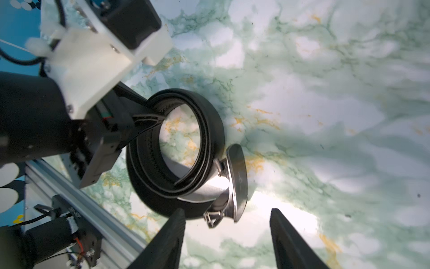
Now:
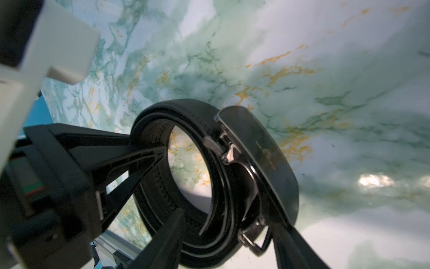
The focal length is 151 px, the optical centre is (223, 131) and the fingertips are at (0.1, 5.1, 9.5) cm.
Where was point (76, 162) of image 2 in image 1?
[125, 108]
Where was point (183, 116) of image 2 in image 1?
[200, 110]
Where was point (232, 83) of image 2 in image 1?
[235, 110]
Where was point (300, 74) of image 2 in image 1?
[272, 127]
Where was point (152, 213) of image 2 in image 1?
[138, 160]
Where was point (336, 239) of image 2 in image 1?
[256, 224]
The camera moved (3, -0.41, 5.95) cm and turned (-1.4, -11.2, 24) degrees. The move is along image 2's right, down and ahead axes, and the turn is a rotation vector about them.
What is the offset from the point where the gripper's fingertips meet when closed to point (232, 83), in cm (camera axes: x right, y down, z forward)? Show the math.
Same point in image 1: (235, 110)
Lens distortion: small
Without the rotation = (235, 110) rotated by (1.4, 11.2, -24) degrees = (254, 96)
Disparity in x = 254 - 232 = 22 px
Pixels from centre = 254 - 223 = 31 px
Depth = (focal length * move right - pixels from centre * move ahead) / disparity = (151 * 3 - 31 * 5.95) / 22 = (453 - 184.45) / 22 = 268.55 / 22 = 12.2 cm
Right of the camera: about 0.8 cm
Down from the camera: about -3.7 cm
From the fingertips = (right, down, depth) - fingertips = (0.8, -3.7, 12.2) - (0.1, 5.1, 9.5) = (0.7, -8.8, 2.7) cm
Would closing now pinch that exact spot? no
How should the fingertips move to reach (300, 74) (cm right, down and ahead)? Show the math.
Same point in image 1: (272, 127)
Lens distortion: small, but non-square pixels can throw off triangulation
Depth: about 9.2 cm
Right of the camera: about 4.7 cm
Down from the camera: about -3.2 cm
From the fingertips = (right, down, depth) - fingertips = (4.7, -3.2, 9.2) - (0.1, 5.1, 9.5) = (4.6, -8.3, -0.3) cm
Would closing now pinch that exact spot? no
